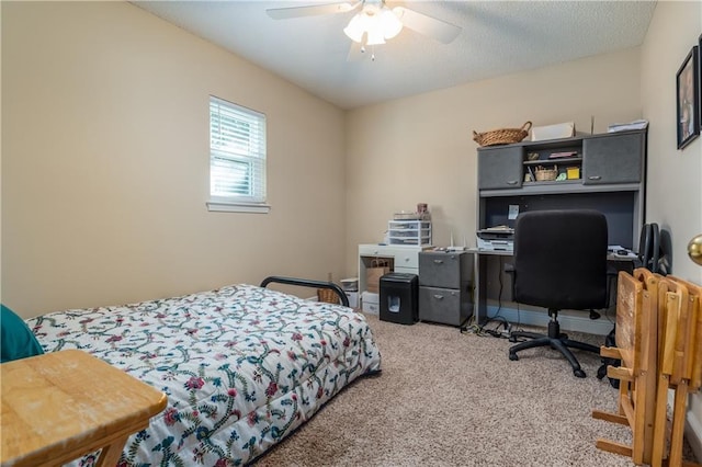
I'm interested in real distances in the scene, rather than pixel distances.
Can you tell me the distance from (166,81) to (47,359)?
7.98 ft

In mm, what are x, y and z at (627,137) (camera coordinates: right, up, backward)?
(2117, 734, -2607)

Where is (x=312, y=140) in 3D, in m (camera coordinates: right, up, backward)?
(-0.45, 1.08, -3.96)

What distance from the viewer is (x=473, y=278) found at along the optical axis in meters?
3.48

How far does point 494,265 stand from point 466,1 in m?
2.37

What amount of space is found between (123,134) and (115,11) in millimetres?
809

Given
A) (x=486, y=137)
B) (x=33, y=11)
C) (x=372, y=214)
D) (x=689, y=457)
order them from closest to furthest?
(x=689, y=457) < (x=33, y=11) < (x=486, y=137) < (x=372, y=214)

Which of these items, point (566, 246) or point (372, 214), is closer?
point (566, 246)

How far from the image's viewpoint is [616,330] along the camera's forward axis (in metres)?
1.74

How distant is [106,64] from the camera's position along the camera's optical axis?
2.24m

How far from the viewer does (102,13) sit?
2217mm

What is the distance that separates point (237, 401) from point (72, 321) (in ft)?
3.86

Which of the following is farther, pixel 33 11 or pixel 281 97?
pixel 281 97

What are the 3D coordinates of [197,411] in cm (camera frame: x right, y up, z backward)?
(-55, -64, -123)

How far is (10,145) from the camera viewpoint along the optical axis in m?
1.85

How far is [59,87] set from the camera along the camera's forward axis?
2037mm

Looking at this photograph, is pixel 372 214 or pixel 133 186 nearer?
pixel 133 186

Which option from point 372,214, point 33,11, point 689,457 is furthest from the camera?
point 372,214

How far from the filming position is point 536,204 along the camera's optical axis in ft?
10.8

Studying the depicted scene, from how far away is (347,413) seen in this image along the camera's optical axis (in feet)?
5.74

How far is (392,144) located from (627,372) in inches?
129

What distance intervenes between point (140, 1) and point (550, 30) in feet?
9.80

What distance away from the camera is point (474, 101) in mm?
3598
